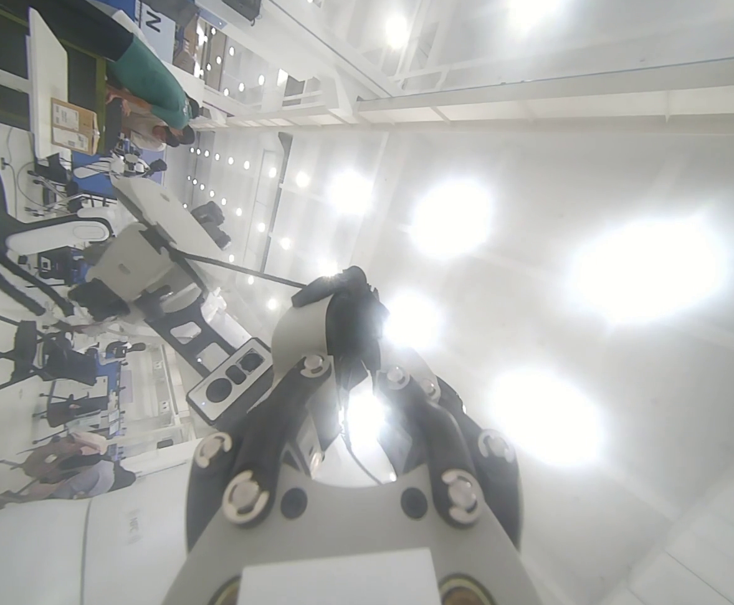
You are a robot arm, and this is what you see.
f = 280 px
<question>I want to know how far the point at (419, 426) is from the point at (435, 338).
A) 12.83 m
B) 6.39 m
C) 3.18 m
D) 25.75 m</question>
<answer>C</answer>
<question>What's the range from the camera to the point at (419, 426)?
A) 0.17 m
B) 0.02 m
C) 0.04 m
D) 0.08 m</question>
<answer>D</answer>
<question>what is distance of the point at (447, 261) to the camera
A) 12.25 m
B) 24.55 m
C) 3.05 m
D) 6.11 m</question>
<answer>C</answer>
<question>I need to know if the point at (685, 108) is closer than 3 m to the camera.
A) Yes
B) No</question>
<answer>A</answer>
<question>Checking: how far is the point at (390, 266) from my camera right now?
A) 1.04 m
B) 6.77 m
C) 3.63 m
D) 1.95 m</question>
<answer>C</answer>
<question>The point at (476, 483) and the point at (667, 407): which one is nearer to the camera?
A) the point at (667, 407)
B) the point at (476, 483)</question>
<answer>B</answer>
